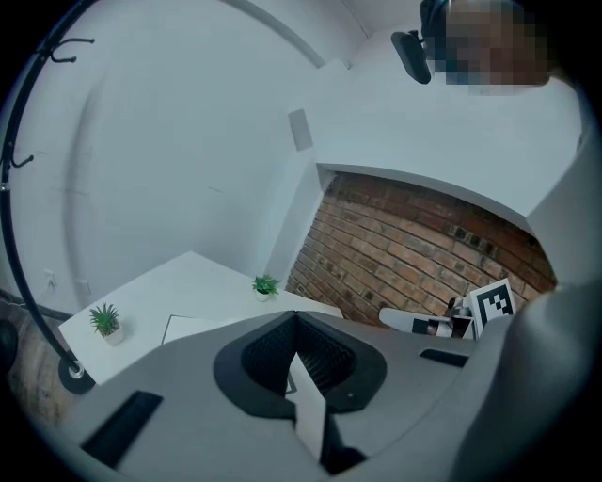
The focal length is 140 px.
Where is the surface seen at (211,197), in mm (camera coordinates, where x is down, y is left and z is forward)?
(-218, 447, 636)

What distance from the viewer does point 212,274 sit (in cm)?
52.1

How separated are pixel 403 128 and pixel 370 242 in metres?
0.537

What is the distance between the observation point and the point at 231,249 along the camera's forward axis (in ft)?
2.656

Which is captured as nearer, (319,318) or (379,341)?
(379,341)

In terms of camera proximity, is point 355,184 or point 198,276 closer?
point 198,276

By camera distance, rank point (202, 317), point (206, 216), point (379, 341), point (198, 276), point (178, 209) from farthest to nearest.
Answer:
point (206, 216), point (178, 209), point (198, 276), point (202, 317), point (379, 341)

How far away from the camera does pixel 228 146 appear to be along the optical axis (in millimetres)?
584

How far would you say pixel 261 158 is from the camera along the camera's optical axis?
0.712 metres

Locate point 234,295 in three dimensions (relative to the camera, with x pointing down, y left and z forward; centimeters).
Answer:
(20.3, 23.9, 47.7)

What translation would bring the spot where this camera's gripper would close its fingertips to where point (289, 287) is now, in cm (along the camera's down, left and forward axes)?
(27.5, 7.9, 84.2)

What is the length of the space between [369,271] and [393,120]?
710mm

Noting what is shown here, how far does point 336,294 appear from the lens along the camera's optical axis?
70.3 centimetres

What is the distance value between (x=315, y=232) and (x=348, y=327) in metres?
0.808

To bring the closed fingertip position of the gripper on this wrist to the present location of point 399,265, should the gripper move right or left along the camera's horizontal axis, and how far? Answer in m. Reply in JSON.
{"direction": "right", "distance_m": 0.414}

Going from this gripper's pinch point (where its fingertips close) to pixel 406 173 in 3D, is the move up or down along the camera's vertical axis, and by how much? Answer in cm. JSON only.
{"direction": "up", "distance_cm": 30.4}

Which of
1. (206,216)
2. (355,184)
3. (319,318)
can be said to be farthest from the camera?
(355,184)

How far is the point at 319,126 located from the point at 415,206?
2.202 feet

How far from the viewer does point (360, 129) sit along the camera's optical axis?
1.877 feet

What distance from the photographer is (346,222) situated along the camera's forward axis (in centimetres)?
73.9

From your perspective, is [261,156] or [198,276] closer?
[198,276]

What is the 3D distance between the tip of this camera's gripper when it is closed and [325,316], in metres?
0.018

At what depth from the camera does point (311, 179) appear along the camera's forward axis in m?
0.793

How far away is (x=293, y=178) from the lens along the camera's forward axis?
0.790 metres

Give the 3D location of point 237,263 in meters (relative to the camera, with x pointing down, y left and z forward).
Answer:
(0.148, 0.400, 0.867)

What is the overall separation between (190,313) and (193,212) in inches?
19.95

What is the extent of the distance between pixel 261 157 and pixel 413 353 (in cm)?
87.5
